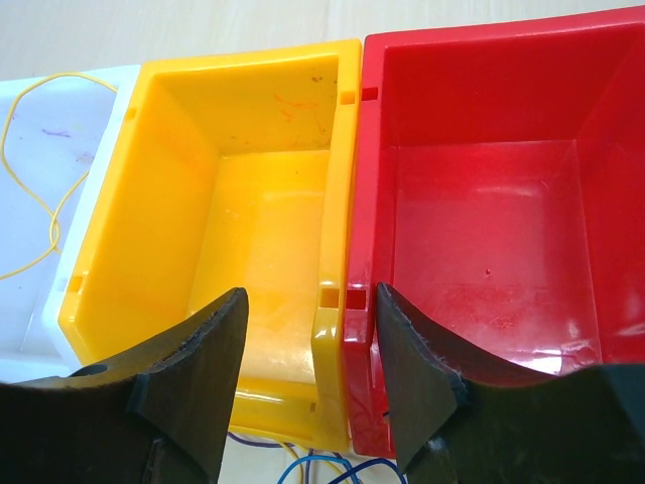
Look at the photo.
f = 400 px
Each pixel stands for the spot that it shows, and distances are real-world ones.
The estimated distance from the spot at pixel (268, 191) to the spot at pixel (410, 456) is 20.0 cm.
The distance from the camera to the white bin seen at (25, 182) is 28.5 cm.
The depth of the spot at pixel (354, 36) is 29.4 cm.
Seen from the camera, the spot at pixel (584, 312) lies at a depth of 19.4 cm.
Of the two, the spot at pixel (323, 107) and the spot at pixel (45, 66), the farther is the spot at pixel (45, 66).
